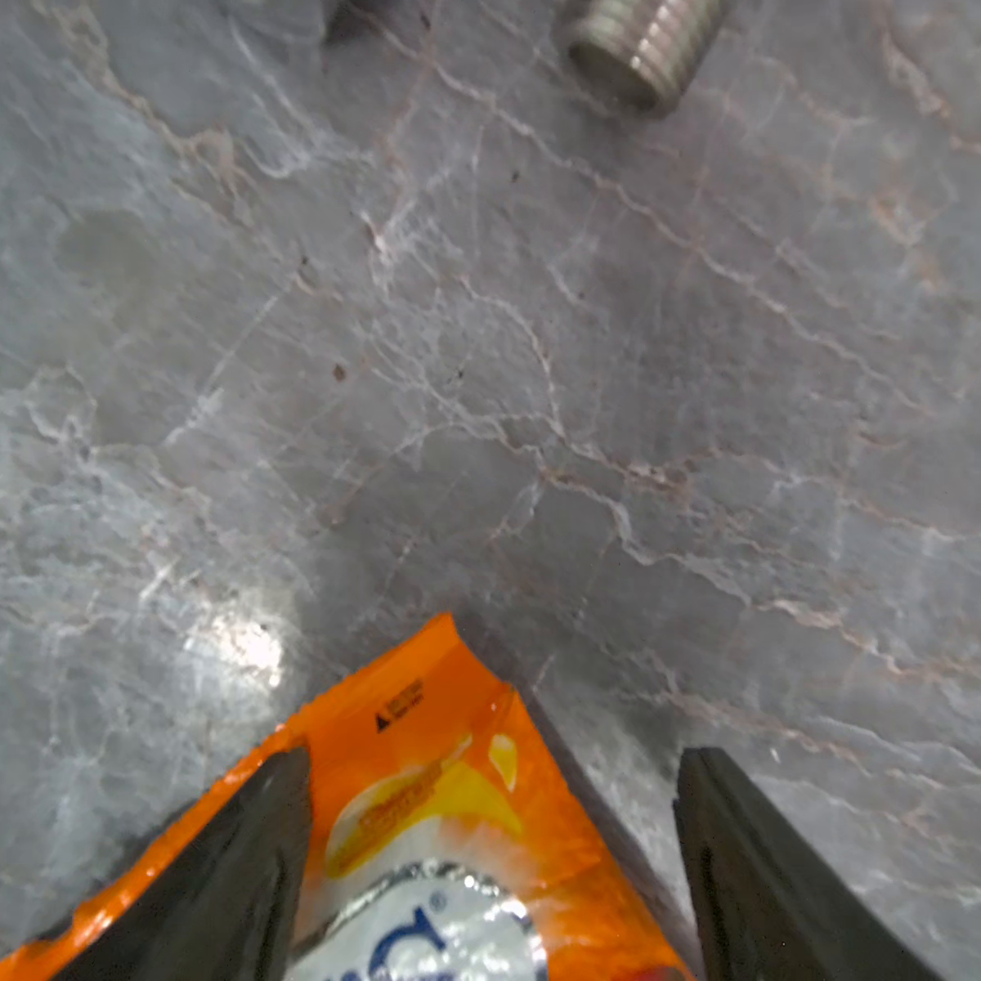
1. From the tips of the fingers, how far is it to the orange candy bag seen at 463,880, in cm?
My estimate: 1.3 cm.
